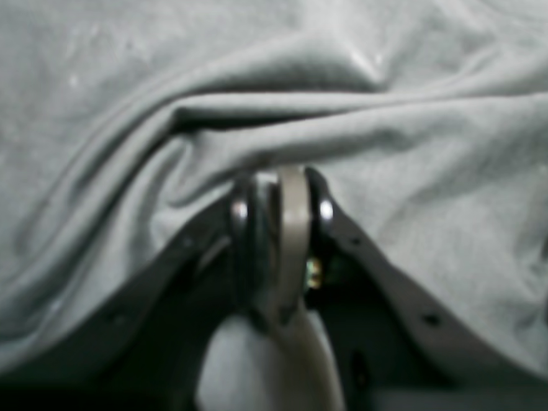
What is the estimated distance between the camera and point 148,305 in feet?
0.207

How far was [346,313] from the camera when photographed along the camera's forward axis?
0.082m

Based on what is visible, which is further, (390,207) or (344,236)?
(390,207)

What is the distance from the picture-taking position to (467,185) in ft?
0.438

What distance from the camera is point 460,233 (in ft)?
0.430

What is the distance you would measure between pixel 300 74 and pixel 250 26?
0.91 inches

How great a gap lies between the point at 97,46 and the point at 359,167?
0.309ft

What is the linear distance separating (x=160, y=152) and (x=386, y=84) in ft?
0.281

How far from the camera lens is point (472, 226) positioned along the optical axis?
13.3 cm

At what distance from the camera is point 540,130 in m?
0.136

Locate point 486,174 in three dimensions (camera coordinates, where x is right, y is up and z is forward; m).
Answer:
(0.085, 0.012, 0.135)

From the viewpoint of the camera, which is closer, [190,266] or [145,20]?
[190,266]

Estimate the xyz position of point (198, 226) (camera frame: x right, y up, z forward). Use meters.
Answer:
(-0.020, -0.005, 0.089)

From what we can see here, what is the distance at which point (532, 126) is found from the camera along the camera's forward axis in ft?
0.440

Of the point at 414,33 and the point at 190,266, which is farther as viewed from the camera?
the point at 414,33

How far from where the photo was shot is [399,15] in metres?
0.129

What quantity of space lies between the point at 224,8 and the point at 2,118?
0.252 feet

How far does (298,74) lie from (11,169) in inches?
3.71

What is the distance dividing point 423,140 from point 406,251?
0.042 metres

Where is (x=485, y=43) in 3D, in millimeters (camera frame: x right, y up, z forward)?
(85, 65, 136)
